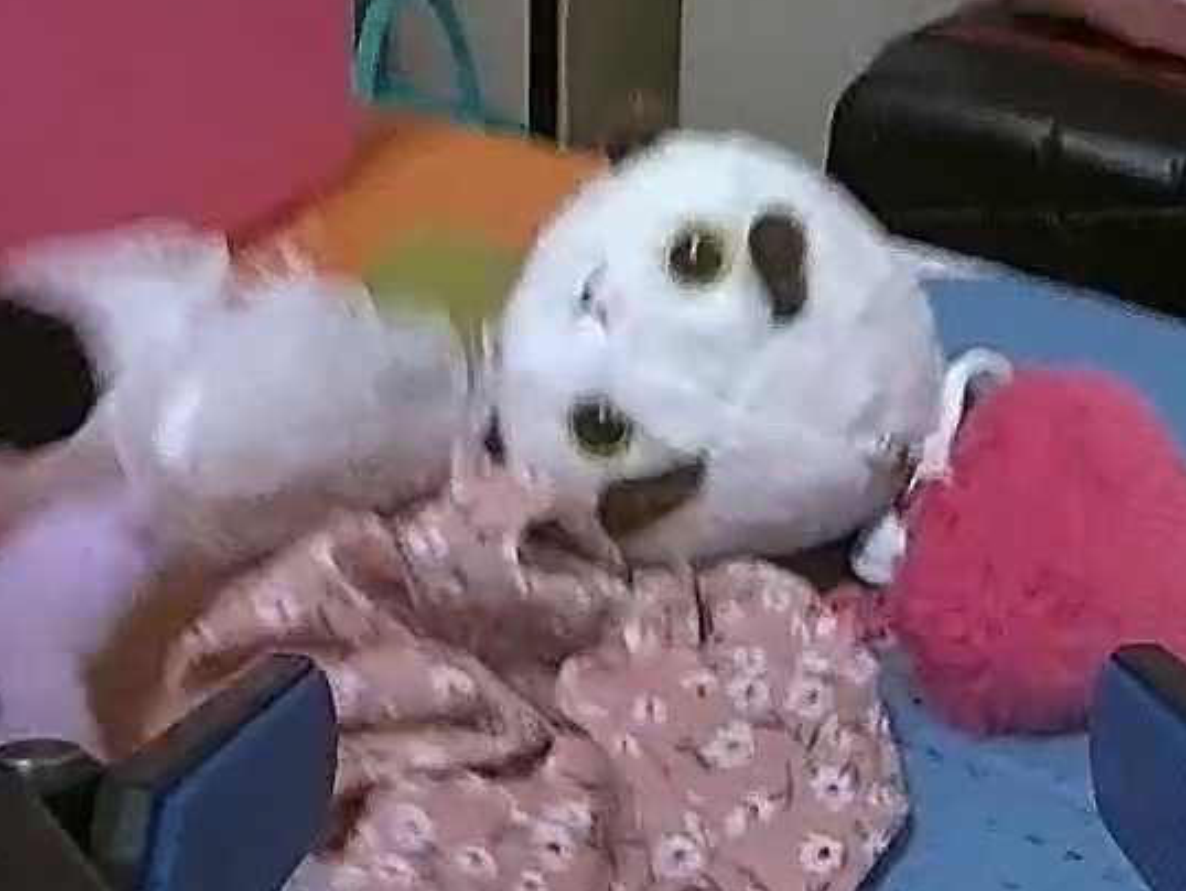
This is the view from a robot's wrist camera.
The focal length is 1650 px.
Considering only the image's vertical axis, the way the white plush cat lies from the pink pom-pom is up.
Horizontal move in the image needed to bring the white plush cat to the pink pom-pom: right.
